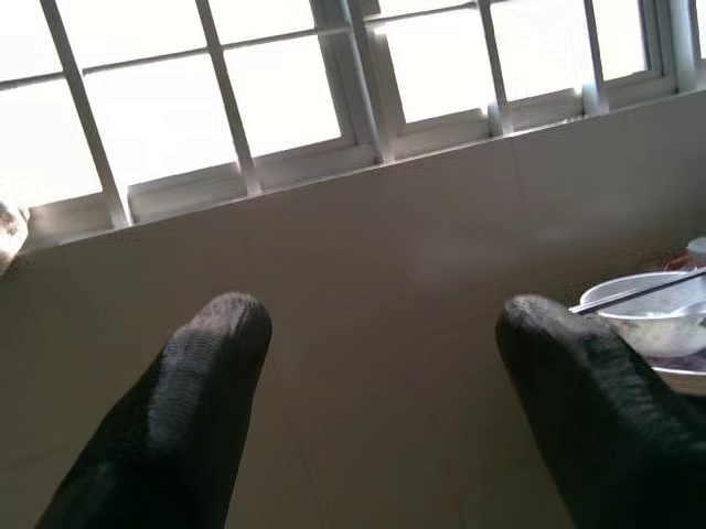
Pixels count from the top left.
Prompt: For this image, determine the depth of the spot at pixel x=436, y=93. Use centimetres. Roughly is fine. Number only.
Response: 67

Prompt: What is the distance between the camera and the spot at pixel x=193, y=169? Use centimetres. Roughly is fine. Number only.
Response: 60

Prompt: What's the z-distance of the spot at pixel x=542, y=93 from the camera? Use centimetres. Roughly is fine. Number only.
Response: 71

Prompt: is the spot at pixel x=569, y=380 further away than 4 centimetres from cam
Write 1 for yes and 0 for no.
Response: 1

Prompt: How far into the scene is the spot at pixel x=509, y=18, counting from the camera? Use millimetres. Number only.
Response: 684

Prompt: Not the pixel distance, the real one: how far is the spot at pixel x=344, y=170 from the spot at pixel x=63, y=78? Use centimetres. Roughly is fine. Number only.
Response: 37

